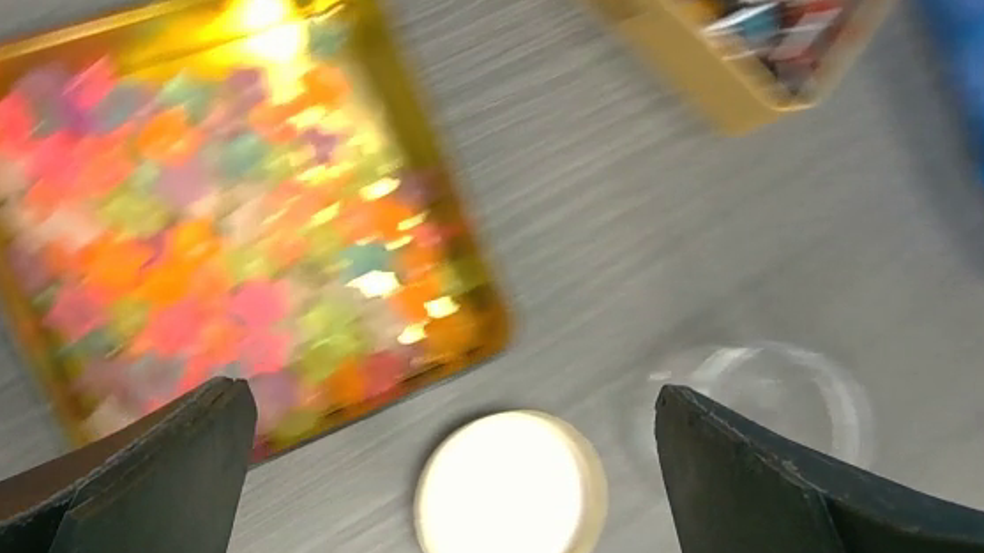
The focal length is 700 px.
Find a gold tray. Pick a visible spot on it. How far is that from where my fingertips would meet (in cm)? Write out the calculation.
Where the fingertips would meet: at (452, 396), depth ~ 14.9 cm
Gold tray: at (119, 262), depth ~ 27.7 cm
Ahead = object depth - fingertip depth = 27.7 - 14.9 = 12.8 cm
Right of the fingertips ~ -13.7 cm
Down from the fingertips ~ -3.8 cm
Straight-line distance = sqrt(ahead**2 + right**2 + down**2) = sqrt(12.8**2 + (-13.7)**2 + (-3.8)**2) = 19.1 cm
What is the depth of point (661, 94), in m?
0.354
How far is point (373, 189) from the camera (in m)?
0.309
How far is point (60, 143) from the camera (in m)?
0.270
